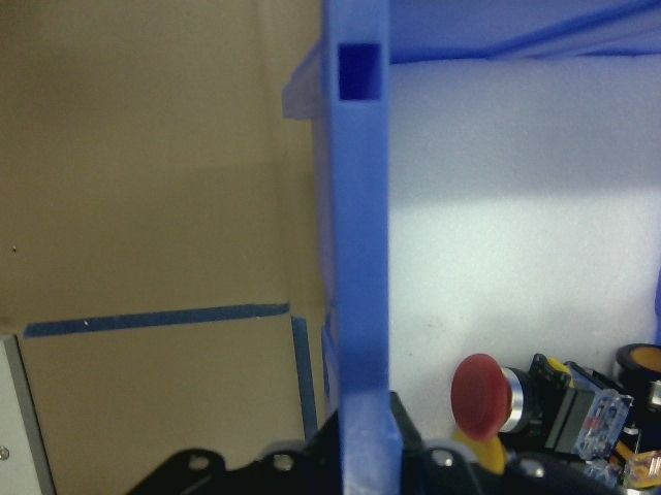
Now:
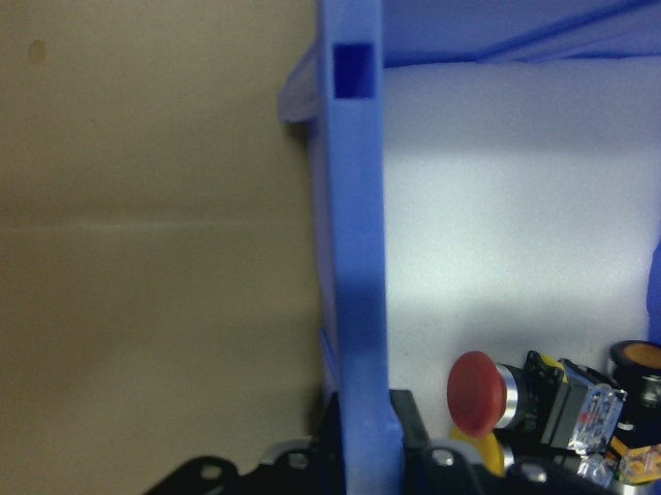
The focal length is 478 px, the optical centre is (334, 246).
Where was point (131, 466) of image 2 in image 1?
[76, 172]
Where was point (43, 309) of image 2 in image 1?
out of view
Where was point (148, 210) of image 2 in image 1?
out of view
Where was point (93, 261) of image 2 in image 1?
out of view
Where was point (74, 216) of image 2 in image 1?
out of view
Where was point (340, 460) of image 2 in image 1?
on the gripper
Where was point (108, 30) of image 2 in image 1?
out of view
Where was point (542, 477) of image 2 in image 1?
on the gripper
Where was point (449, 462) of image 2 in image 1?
on the gripper
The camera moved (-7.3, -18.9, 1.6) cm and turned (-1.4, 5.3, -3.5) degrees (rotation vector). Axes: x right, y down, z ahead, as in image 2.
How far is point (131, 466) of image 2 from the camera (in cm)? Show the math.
Match in image 1: (76, 172)
Lens distortion: small
With the camera's turn undone = (76, 172) rotated by (1.4, -5.3, 3.5) degrees = (20, 137)
Parallax in y = 137 - 466 = -329 px
Pixels from centre = 137 - 246 = -109 px
Depth = (focal length * move down - pixels from centre * move ahead) / parallax = (478 * (-18.9) - (-109) * 1.6) / (-329) = (-9034.2 - (-174.4)) / (-329) = -8859.8 / (-329) = 26.9 cm
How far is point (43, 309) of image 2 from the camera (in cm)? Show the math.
Match in image 1: out of view, so can't triangulate
Depth: about 24.2 cm
